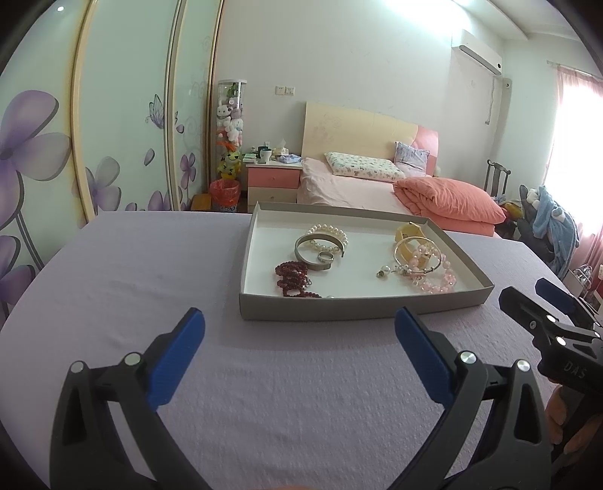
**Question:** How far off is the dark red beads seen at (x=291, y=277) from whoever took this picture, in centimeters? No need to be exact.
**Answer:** 26 centimeters

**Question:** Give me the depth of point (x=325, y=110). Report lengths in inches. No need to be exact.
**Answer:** 73 inches

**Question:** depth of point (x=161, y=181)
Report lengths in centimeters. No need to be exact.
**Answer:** 116 centimeters

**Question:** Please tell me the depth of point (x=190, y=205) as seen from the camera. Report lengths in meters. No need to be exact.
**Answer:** 1.67 meters

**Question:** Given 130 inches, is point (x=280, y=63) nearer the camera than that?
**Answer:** Yep

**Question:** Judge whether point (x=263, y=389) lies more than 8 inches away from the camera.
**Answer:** Nope

